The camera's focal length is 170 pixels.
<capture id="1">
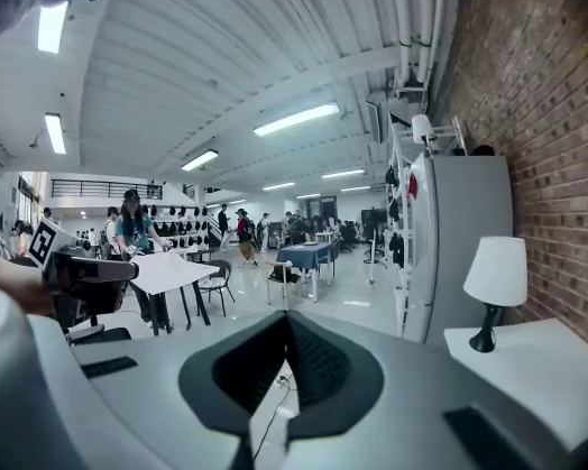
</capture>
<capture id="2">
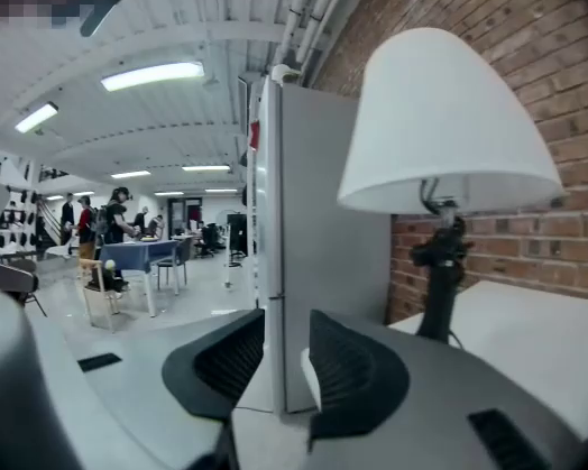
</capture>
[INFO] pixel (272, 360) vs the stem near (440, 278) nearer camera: stem near (440, 278)
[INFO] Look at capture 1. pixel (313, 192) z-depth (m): 4.93
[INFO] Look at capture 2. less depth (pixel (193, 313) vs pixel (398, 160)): pixel (398, 160)
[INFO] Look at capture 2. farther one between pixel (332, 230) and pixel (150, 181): pixel (150, 181)
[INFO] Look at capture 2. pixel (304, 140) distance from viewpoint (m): 0.57
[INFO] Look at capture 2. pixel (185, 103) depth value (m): 1.93
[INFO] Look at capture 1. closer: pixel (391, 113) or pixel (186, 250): pixel (391, 113)
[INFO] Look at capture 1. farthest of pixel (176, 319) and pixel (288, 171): pixel (288, 171)
